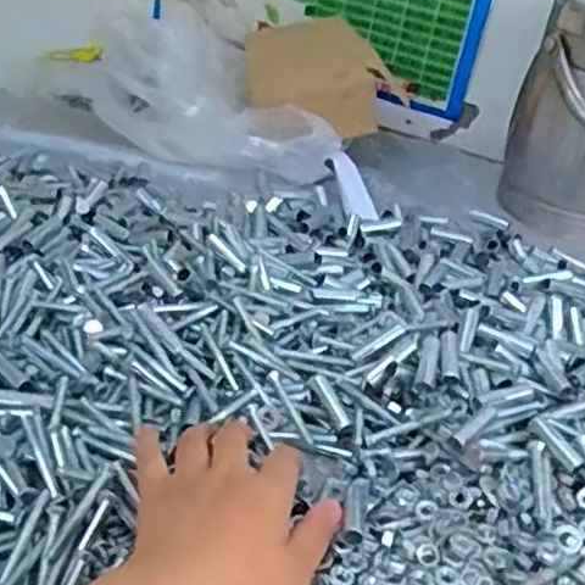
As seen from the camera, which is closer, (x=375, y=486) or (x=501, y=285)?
(x=375, y=486)

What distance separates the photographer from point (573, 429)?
0.491 m

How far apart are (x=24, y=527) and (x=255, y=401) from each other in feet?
0.509

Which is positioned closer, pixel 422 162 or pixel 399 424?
pixel 399 424

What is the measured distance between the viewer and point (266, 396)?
489 mm

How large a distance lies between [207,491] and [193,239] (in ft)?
0.917

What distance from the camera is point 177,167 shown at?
79.1 centimetres

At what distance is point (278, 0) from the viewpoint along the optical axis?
3.299 feet

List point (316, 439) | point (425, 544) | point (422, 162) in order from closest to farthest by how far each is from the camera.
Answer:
point (425, 544)
point (316, 439)
point (422, 162)

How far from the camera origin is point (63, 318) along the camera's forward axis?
1.713 ft

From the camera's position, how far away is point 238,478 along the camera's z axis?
1.259 feet

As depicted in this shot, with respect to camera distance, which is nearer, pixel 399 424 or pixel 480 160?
pixel 399 424

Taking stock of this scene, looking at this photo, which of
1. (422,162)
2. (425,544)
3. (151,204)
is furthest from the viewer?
(422,162)

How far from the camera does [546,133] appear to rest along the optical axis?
76.7cm

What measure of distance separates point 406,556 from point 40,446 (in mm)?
206

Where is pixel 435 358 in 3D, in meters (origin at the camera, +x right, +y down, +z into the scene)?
(0.091, 0.042, 0.492)

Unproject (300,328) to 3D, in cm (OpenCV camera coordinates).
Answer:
(0.6, 2.5, 54.7)

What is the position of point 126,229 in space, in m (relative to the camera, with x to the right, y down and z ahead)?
(-0.138, -0.052, 0.638)

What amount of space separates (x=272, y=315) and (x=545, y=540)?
0.227 metres

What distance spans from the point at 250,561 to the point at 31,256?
0.322 m

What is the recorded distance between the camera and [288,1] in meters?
1.005

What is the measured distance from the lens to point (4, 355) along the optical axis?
18.95 inches

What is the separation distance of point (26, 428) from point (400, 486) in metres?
0.215
